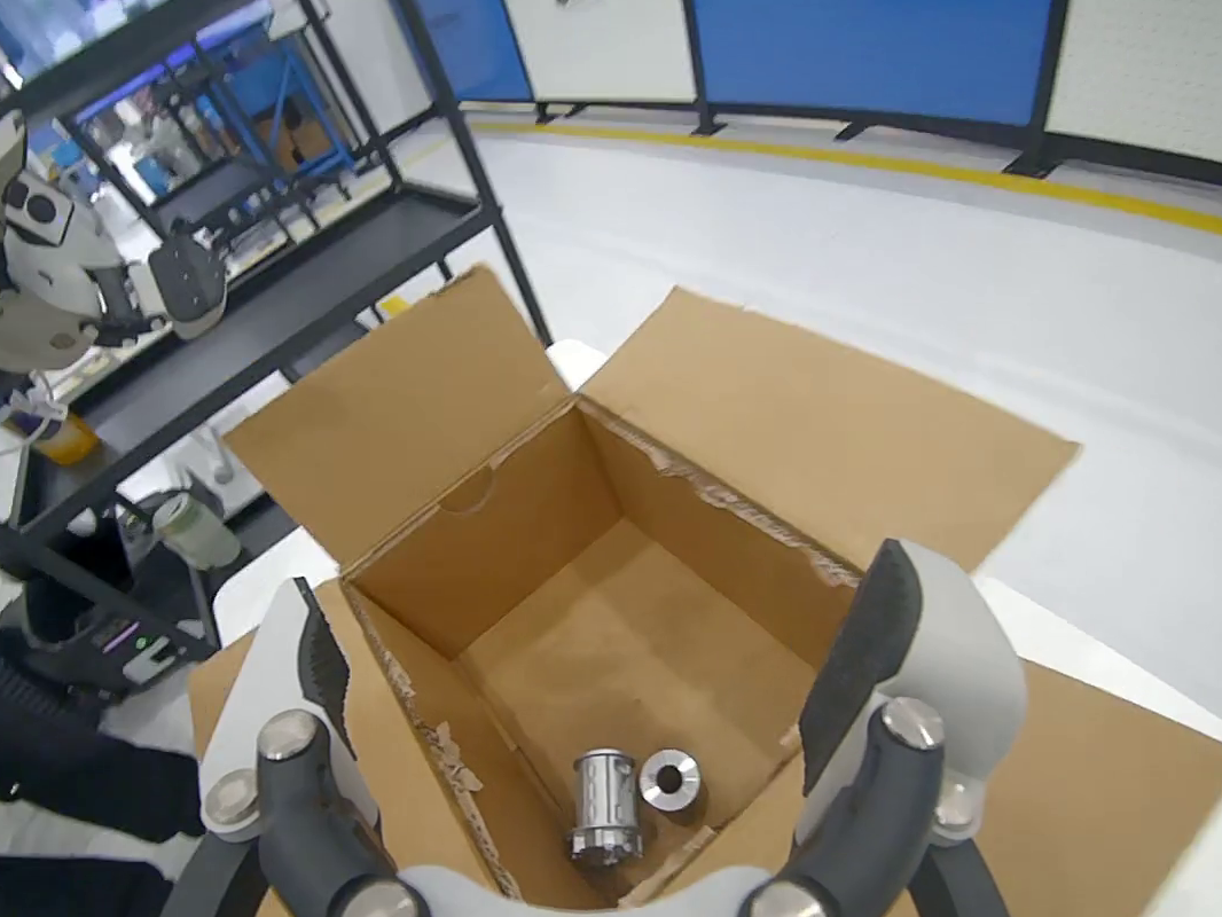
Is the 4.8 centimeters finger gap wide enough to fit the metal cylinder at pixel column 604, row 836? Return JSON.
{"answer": true}
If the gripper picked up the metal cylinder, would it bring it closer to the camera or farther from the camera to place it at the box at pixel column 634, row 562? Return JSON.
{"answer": "farther"}
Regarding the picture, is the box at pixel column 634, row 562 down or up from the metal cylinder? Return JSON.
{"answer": "up"}
